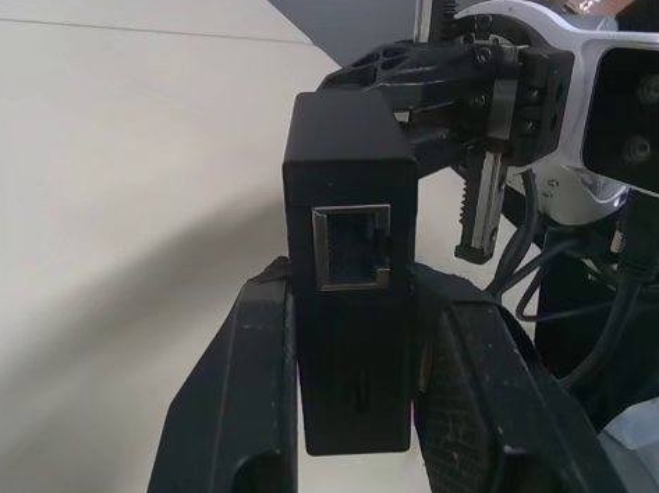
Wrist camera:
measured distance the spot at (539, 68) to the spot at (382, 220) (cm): 10.6
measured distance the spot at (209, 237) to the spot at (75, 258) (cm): 7.5
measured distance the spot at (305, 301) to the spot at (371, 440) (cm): 2.8
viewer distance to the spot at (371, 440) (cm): 9.6
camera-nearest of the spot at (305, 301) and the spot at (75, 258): spot at (305, 301)
